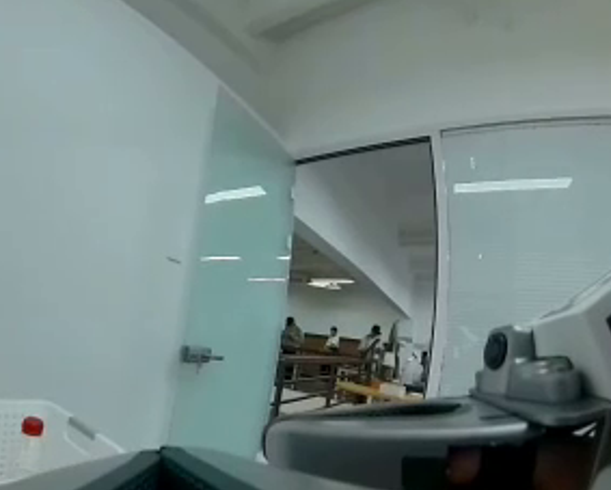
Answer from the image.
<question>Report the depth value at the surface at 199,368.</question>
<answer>1.366 m, roughly.</answer>
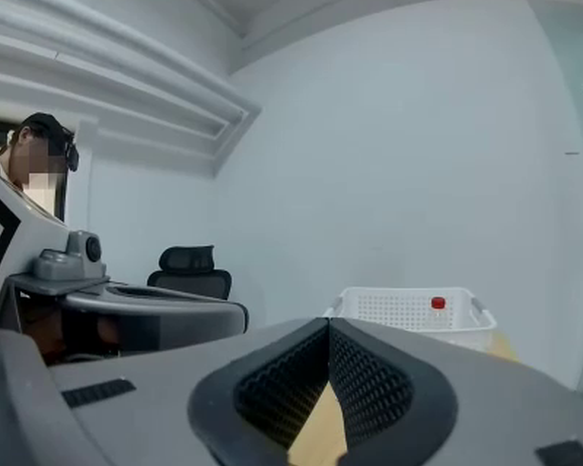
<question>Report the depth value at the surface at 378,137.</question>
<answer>1.026 m, roughly.</answer>
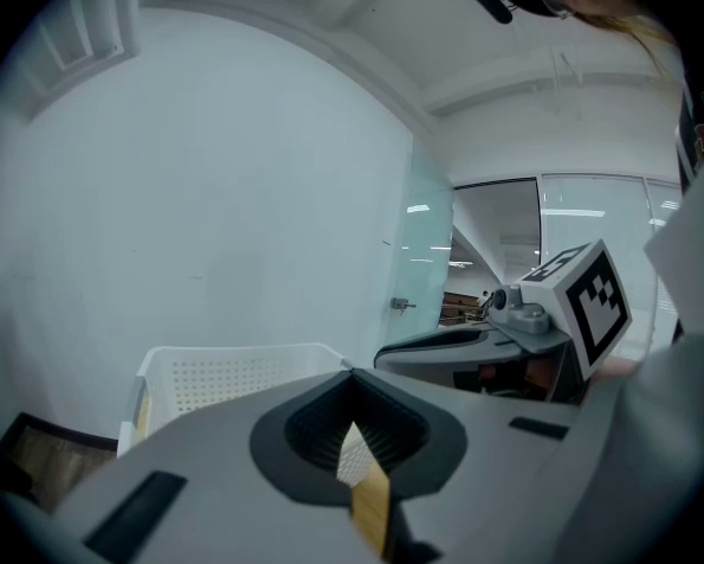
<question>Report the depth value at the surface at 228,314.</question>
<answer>0.671 m, roughly.</answer>
